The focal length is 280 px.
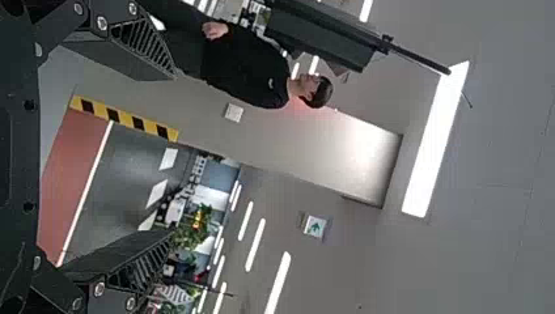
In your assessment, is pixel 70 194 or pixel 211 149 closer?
pixel 211 149

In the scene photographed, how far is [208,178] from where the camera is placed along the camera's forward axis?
1225.0cm

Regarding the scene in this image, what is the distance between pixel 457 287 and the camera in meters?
1.653

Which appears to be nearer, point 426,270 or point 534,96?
point 534,96

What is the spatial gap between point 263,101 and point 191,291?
854.7cm

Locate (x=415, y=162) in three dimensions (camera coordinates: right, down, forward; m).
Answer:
(1.118, 0.057, 2.293)

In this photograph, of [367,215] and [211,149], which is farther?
[367,215]

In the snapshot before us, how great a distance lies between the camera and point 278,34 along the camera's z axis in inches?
69.08

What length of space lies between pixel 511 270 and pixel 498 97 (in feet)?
3.487

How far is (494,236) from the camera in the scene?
1544mm

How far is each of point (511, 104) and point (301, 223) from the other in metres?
3.187

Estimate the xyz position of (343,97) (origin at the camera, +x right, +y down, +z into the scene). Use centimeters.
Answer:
(103.1, -92.0, 444.8)

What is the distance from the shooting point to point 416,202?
2.148 m

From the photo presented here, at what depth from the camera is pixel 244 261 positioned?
22.898 feet

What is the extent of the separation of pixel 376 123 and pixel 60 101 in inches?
114.78

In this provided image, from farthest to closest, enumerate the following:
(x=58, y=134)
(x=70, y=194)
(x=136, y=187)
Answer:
(x=136, y=187)
(x=70, y=194)
(x=58, y=134)

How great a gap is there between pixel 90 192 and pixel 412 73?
3615 millimetres

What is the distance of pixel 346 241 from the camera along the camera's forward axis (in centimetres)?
299.2

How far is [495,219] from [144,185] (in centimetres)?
552.3

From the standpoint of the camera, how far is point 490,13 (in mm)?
2140

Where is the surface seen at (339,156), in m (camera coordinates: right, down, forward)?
(0.539, 0.004, 2.476)

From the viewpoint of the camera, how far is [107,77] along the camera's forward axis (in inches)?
82.49

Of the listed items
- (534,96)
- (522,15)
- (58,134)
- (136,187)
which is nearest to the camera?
(534,96)
